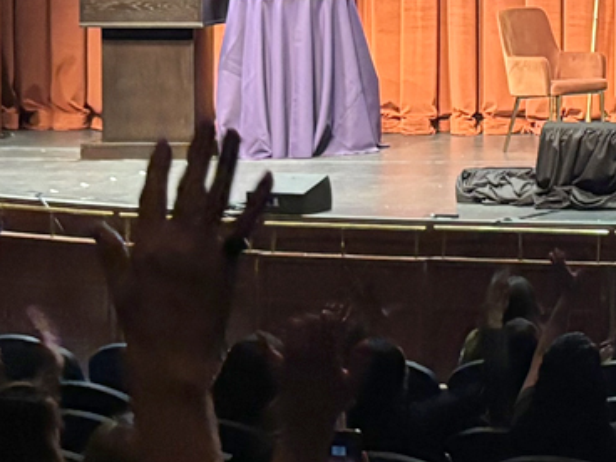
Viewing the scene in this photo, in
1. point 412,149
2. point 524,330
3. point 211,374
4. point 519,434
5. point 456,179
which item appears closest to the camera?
point 211,374

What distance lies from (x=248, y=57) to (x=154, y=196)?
7.93m

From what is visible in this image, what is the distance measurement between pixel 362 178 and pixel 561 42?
2.94 m

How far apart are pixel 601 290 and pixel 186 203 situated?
5.33m

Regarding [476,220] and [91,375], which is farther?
[476,220]

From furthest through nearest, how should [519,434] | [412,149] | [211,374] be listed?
[412,149]
[519,434]
[211,374]

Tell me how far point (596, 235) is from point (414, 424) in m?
3.44

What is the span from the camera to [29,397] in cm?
273

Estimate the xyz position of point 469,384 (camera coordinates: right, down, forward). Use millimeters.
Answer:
(325, 307, 3747)

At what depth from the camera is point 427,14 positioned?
11.1 meters

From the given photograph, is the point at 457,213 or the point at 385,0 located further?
the point at 385,0

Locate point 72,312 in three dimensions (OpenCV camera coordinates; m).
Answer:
(-0.92, 0.32, 7.43)

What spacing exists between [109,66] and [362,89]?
1386mm

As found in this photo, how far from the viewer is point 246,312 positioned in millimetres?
7133

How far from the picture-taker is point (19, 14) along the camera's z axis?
1137 centimetres

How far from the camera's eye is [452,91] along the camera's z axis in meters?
11.1

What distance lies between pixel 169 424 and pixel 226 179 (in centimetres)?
22

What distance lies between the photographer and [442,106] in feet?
36.8

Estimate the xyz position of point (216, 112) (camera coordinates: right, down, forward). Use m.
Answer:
(-0.48, -0.63, 9.90)

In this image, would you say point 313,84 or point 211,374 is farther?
point 313,84

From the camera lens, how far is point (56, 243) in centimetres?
748

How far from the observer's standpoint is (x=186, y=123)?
922cm

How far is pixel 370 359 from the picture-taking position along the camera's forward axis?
340 cm
